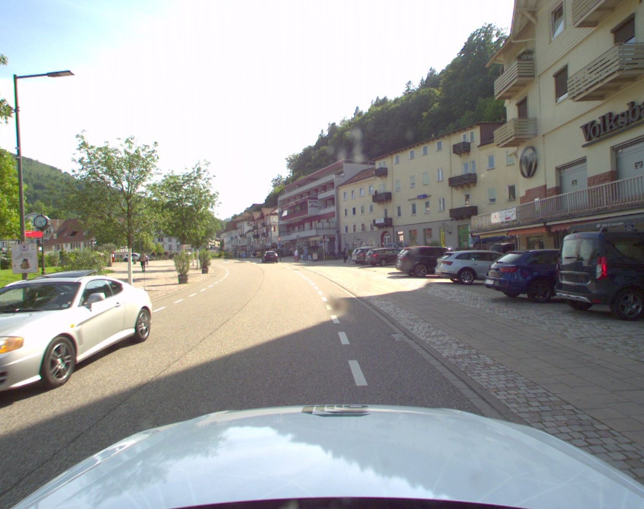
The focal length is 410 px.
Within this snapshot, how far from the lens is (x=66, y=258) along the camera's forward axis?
39.0 feet

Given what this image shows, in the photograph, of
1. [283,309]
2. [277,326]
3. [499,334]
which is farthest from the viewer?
[283,309]

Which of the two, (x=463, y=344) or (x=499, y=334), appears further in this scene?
(x=499, y=334)

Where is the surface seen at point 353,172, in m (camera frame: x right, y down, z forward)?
(5.69, -14.86, 74.36)

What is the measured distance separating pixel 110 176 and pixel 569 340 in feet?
52.8

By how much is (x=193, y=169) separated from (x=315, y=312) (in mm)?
21315

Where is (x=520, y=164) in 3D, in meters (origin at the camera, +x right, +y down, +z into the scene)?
(12.24, -5.50, 24.81)

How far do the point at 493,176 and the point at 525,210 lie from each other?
26103 millimetres

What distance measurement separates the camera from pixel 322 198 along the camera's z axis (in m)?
77.6

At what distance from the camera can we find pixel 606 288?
794cm

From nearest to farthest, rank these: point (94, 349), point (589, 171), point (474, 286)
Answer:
point (94, 349) → point (474, 286) → point (589, 171)

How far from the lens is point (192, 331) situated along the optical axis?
27.4 ft

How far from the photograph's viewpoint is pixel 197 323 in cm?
942

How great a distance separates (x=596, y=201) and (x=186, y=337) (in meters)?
14.9

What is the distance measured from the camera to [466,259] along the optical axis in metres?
17.3

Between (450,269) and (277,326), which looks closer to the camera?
(277,326)

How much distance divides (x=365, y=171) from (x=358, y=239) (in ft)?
43.2

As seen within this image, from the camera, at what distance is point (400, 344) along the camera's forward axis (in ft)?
22.0

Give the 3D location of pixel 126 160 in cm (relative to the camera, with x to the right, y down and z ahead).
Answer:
(-761, -359, 1588)

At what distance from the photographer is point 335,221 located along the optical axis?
74.0 meters

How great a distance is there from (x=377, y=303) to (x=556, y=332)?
563 centimetres

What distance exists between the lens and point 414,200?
5448 centimetres

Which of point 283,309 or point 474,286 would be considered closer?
point 283,309
